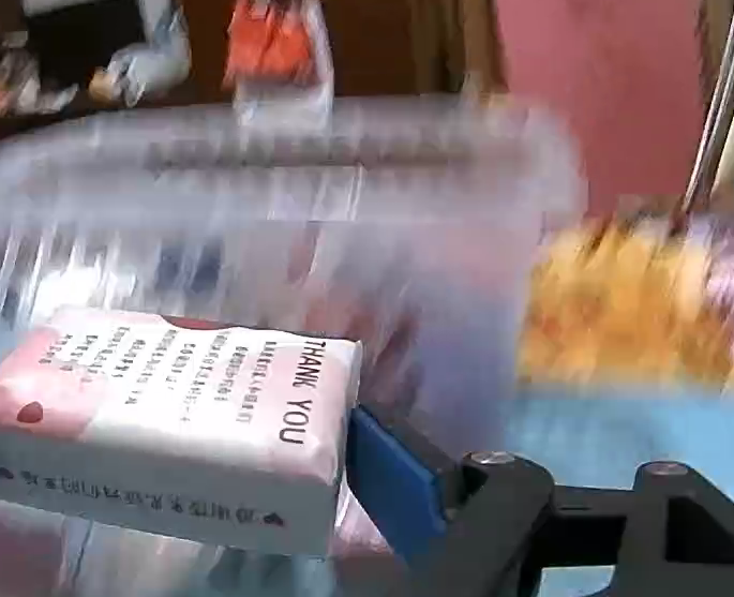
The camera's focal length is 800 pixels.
Q: what is distance of the pink-and-white tissue pack at x=173, y=420 to the camera
In m, please.
A: about 0.12m
Q: is pixel x=169, y=62 further away than 7m from cam
Answer yes or no.
A: no
Q: Please tell me the depth of pixel x=616, y=162 as seen from the camera. In m, please.
A: about 2.67m
Q: Depth reading at pixel x=339, y=15, in m?
A: about 2.39m
